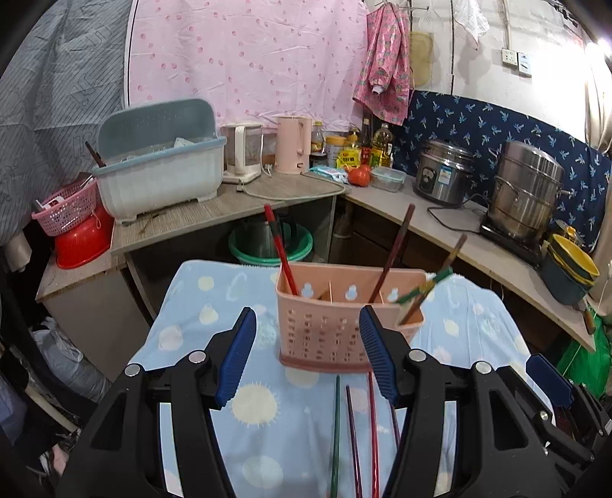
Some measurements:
Which lies at the greater depth: the pink dotted sheet seen at (245, 54) or the pale blue dish bin seen at (161, 180)?
a. the pale blue dish bin
b. the pink dotted sheet

b

Quick one: the tomato seen at (360, 175) nearer the lens than the basket seen at (326, 332)?
a. Yes
b. No

b

Checking: how far is the pink kettle seen at (293, 144) from my camera right now?
a. 165.2 centimeters
b. 88.2 centimeters
c. 309.2 centimeters

b

At what distance from the camera does the corner counter seen at (383, 195) appear?
a. 135.9 centimeters
b. 89.7 centimeters

b

i need the depth for point (131, 266)
a. 95.0 centimeters
b. 27.7 centimeters
c. 51.3 centimeters

c

